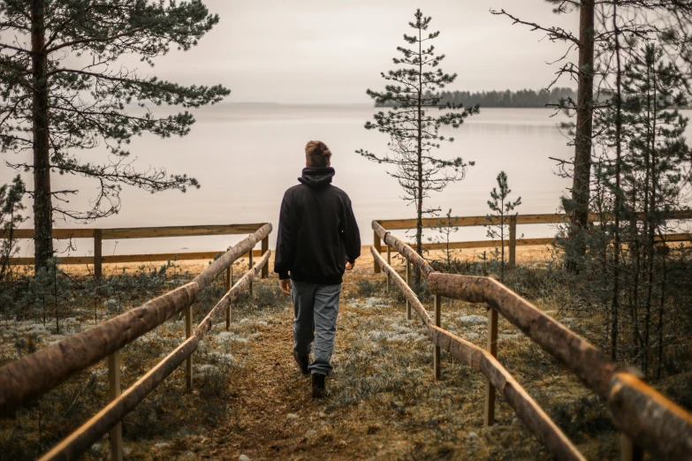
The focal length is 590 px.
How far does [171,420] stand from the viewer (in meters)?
4.76

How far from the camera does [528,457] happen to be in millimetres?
3393

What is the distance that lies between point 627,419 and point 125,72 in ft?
40.2

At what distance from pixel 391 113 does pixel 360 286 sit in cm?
359

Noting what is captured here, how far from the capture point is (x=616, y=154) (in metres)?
5.08

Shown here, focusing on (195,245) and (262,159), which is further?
(262,159)

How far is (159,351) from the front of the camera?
6738mm

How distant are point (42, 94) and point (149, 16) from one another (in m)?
2.61

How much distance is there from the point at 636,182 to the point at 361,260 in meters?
13.2

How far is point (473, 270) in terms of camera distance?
1248cm

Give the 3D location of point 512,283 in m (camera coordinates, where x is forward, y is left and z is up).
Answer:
(10.77, -3.02, -0.97)

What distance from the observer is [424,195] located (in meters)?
12.5

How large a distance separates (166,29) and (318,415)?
9647 mm

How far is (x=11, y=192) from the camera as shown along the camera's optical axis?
340 inches

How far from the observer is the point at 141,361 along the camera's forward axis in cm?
632

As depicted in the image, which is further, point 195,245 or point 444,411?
point 195,245

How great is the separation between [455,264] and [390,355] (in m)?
6.22

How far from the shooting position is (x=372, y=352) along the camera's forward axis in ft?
22.2

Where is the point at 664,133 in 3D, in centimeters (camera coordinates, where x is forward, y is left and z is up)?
(486, -260, 79)

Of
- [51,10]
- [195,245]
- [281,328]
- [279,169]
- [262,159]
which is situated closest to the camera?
[281,328]

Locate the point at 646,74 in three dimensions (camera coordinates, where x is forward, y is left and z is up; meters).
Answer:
(4.88, -2.47, 1.28)

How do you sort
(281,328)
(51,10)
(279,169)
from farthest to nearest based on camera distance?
(279,169) → (51,10) → (281,328)

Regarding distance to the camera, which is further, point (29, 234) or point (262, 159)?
point (262, 159)
